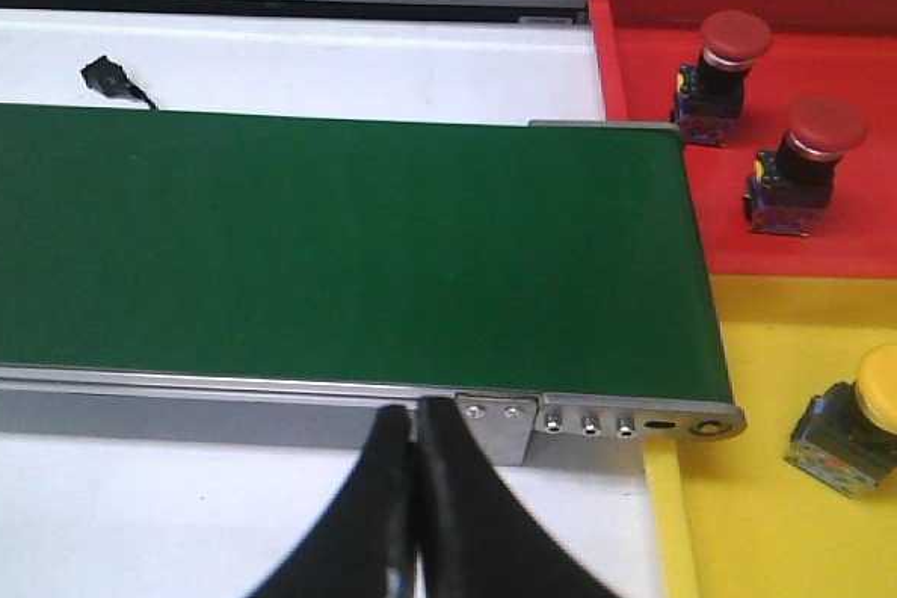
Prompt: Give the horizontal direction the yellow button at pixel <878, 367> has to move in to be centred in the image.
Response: left

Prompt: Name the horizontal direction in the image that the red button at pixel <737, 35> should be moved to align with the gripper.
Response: left

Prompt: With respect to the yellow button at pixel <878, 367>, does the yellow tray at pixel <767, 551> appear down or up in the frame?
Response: down

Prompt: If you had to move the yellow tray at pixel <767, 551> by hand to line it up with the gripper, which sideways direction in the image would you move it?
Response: left

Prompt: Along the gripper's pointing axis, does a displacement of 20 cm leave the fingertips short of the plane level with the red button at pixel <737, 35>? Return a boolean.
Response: true

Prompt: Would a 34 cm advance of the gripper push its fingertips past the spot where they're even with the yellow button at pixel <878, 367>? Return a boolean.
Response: true

